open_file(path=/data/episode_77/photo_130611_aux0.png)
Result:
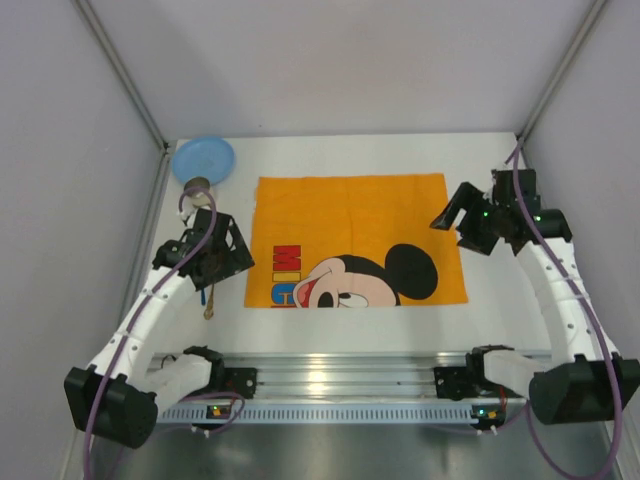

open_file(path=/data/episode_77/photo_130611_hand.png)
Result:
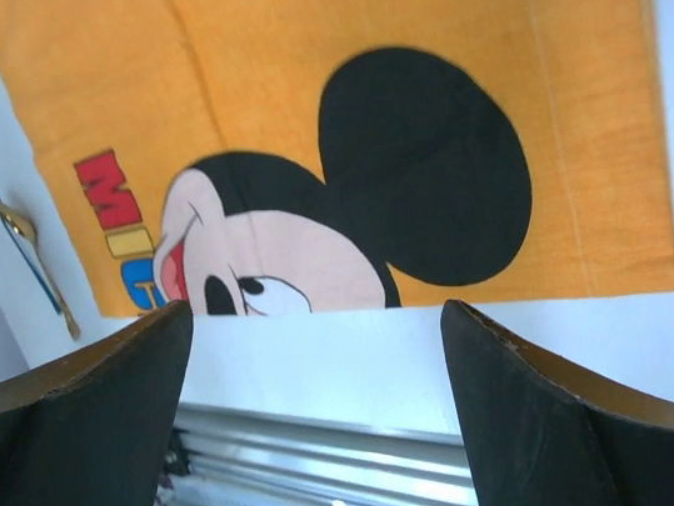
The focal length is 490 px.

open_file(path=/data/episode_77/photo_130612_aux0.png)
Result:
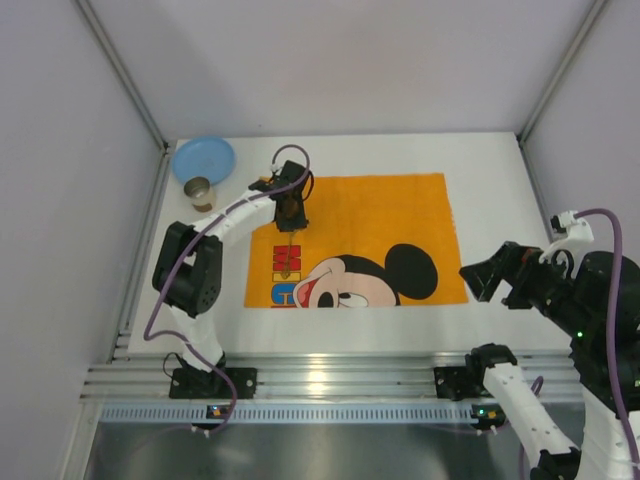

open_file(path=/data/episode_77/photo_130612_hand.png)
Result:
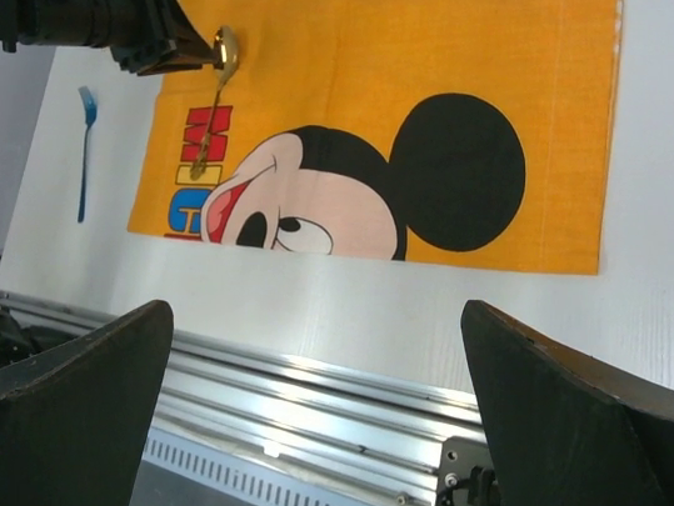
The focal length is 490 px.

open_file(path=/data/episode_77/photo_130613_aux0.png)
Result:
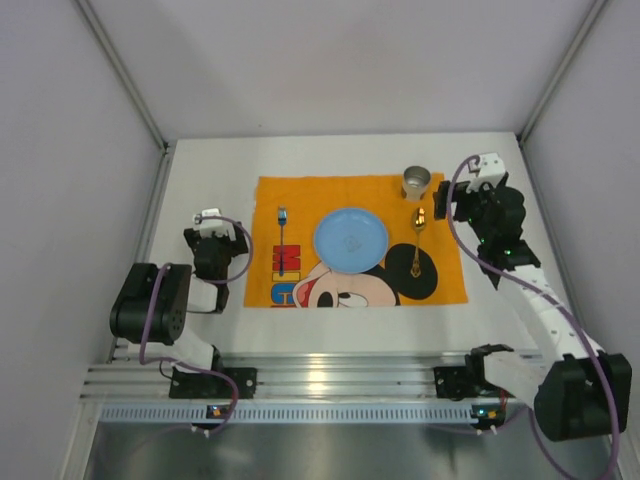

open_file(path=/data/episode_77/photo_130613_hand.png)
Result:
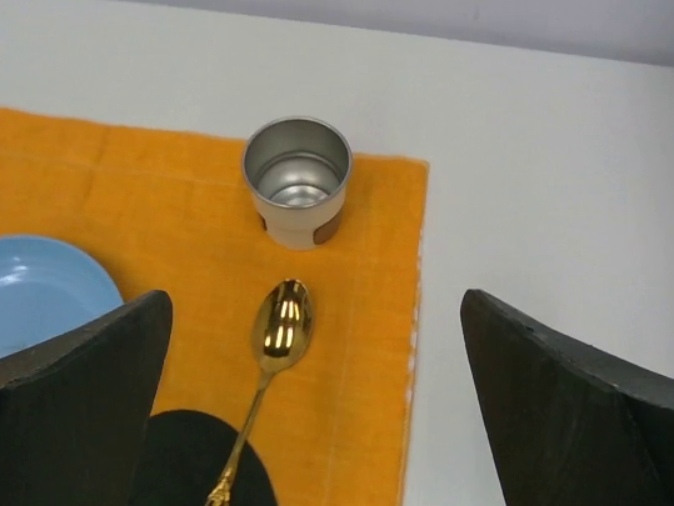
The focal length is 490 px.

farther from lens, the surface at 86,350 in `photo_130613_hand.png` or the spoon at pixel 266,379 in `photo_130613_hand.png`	The spoon at pixel 266,379 in `photo_130613_hand.png`
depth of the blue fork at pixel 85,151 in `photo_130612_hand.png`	0.736 m
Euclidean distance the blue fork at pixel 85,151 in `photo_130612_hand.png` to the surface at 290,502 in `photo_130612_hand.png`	0.582 m
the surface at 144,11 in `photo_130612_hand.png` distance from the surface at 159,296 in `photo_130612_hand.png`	0.333 m
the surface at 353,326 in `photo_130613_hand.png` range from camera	0.371 m
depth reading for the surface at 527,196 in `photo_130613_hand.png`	0.429 m
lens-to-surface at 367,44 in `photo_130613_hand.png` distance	0.509 m
